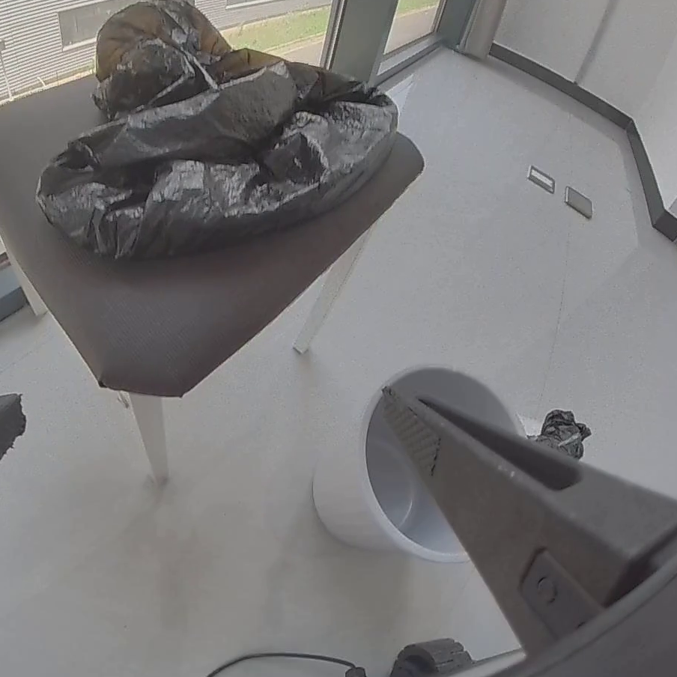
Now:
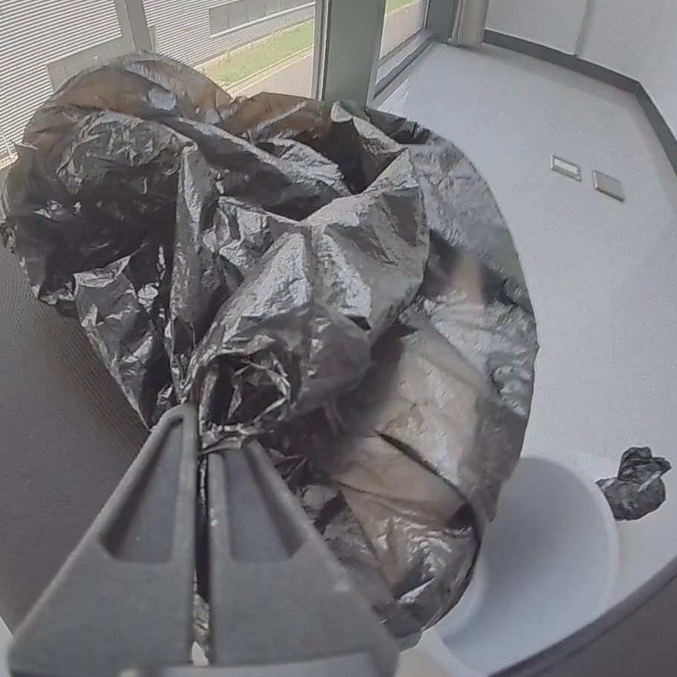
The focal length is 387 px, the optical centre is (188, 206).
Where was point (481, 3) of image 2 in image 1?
[493, 17]
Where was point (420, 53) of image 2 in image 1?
[427, 54]
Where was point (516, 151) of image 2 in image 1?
[498, 157]
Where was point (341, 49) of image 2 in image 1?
[350, 36]
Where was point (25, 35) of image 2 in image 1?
out of view
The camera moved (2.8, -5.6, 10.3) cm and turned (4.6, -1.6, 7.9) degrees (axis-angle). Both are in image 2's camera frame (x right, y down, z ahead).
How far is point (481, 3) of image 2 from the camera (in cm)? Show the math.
Same point in image 1: (493, 17)
Lens distortion: too large to triangulate
Depth by eye ≈ 173.1 cm
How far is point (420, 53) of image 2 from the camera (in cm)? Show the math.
Same point in image 1: (427, 54)
Lens distortion: too large to triangulate
Depth by eye ≈ 181.2 cm
